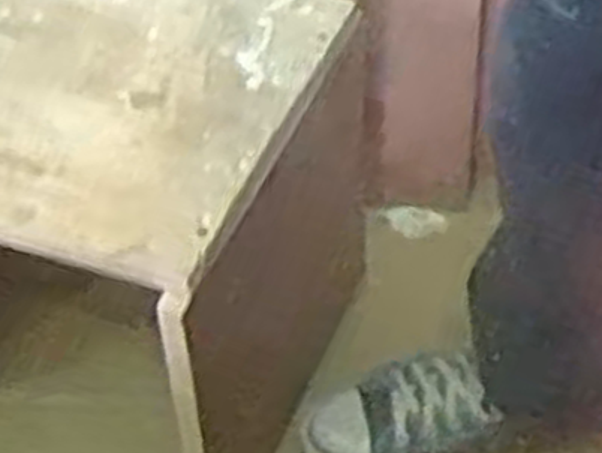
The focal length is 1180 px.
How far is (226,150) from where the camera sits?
31.57 inches

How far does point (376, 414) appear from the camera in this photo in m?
1.002

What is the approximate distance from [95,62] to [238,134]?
145 mm

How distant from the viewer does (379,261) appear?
3.931 ft

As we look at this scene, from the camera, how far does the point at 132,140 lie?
82.4cm

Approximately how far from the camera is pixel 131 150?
2.670ft

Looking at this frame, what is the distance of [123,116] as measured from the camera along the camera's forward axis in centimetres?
84.0

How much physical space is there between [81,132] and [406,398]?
36.7cm

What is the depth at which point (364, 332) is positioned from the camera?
3.879ft

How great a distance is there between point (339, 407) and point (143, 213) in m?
0.334

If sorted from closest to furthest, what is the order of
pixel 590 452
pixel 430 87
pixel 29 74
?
1. pixel 29 74
2. pixel 590 452
3. pixel 430 87

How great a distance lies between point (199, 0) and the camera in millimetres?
921

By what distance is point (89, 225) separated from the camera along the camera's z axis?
2.522ft

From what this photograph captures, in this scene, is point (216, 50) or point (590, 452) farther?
point (590, 452)

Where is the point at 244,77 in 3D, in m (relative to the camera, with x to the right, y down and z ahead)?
(-0.041, -0.109, 0.858)

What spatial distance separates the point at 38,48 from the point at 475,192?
1.642 ft

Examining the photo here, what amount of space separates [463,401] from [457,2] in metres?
0.345

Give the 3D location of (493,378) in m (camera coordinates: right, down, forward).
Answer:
(0.151, 0.119, 0.946)

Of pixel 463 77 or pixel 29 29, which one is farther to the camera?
pixel 463 77

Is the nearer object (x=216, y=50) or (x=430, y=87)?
(x=216, y=50)

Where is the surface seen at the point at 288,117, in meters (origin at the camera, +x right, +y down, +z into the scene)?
(-0.009, -0.078, 0.841)

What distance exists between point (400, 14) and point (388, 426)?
35.0cm

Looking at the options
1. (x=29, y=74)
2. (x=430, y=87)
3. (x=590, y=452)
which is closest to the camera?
(x=29, y=74)
